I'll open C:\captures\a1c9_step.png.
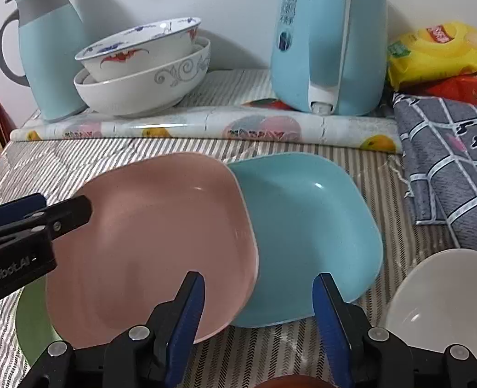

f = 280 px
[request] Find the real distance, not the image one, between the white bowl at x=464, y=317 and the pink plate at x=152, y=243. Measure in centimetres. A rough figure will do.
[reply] 23 centimetres
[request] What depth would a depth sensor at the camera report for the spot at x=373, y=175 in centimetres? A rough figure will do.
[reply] 26 centimetres
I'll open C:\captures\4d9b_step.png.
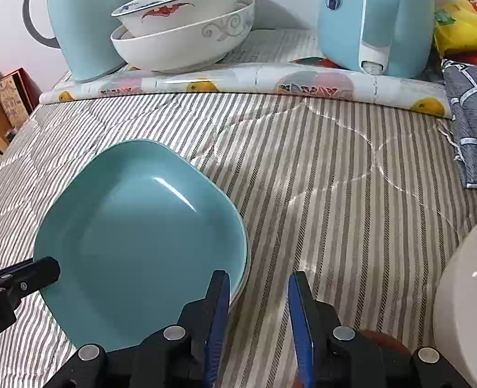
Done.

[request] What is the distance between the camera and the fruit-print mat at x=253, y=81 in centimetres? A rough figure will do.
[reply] 28 centimetres
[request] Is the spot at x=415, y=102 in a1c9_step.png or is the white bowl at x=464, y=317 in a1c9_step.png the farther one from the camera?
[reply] the spot at x=415, y=102 in a1c9_step.png
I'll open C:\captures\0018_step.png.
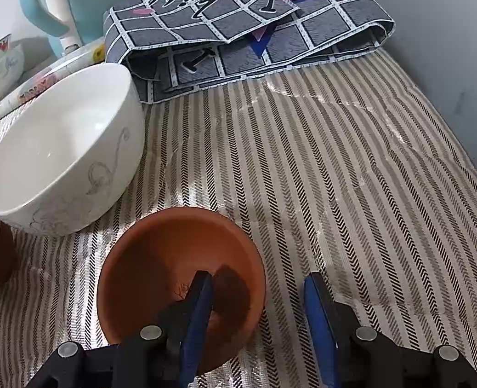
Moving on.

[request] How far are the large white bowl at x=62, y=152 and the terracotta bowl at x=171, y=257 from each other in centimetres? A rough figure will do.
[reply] 13 centimetres
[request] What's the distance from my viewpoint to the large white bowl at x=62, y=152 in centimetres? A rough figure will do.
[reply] 18 centimetres
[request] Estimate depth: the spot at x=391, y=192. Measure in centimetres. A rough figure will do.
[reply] 14 centimetres
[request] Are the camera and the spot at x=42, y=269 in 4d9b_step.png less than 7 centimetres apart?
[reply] no
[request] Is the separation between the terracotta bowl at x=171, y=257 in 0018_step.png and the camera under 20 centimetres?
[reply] yes
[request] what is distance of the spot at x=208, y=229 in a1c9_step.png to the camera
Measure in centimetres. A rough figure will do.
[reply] 19 centimetres
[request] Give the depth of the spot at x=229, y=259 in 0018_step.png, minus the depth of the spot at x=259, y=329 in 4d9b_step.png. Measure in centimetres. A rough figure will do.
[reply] -5 centimetres
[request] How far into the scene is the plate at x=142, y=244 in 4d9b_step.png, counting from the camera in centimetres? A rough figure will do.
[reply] 20 centimetres
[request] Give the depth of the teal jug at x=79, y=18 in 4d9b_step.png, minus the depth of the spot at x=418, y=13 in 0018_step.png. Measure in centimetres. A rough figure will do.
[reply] 4 centimetres
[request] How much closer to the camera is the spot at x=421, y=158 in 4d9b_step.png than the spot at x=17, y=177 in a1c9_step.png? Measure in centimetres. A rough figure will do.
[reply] 11 centimetres
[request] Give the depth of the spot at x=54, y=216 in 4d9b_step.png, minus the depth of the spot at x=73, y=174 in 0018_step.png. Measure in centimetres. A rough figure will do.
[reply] 7 centimetres
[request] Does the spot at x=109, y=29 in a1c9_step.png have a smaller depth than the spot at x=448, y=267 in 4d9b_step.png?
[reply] no
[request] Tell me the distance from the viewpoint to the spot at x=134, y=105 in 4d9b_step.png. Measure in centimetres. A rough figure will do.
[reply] 33 centimetres
